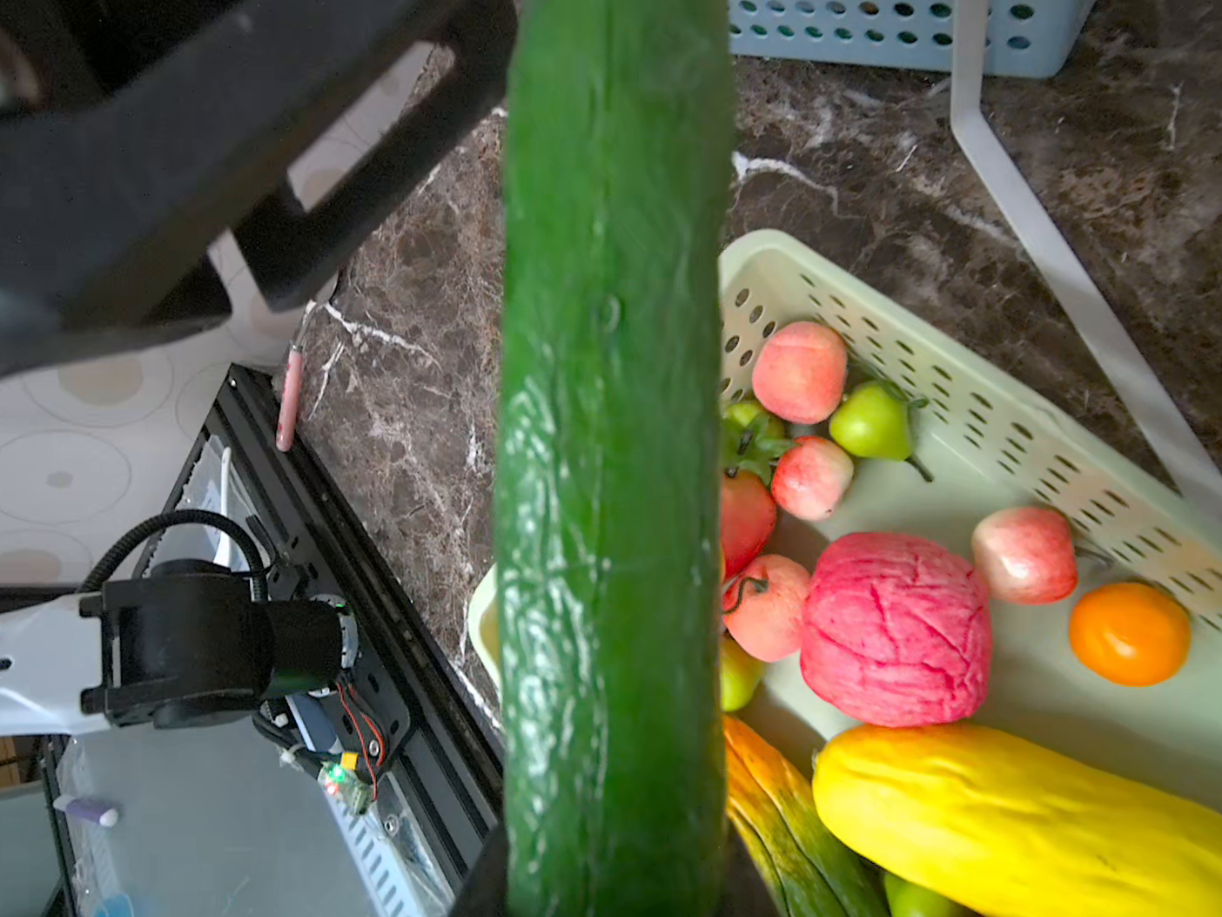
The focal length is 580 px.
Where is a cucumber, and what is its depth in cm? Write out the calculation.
Location: (617, 171)
Edge pixels: (495, 520), (717, 522)
Size in the image = √((717 - 495)² + (522 - 520)²) = 222 px
Physical size ≈ 2.5 cm
Distance from the camera = focal length × physical size / size in the image = 580 × 2.5 / 222 = 6.5 cm
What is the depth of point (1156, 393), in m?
0.22
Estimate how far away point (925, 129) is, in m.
0.27
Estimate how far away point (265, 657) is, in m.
0.37
